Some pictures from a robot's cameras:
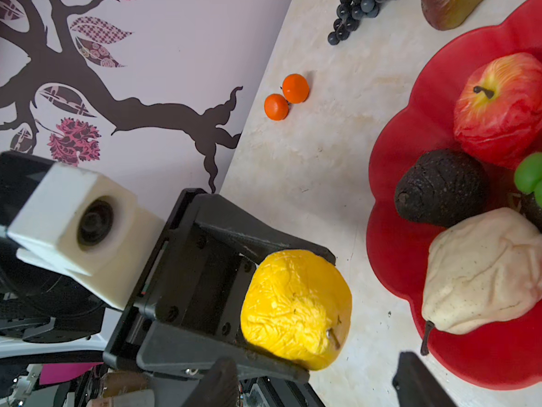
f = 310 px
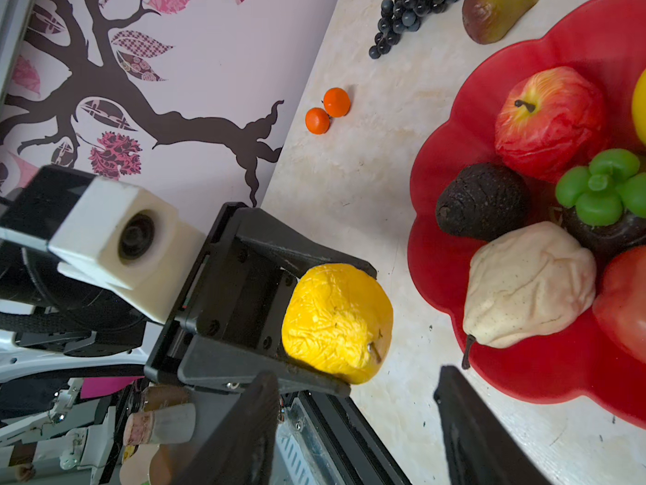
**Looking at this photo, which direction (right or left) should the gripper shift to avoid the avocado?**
Left

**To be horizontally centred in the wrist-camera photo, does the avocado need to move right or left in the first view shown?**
Left

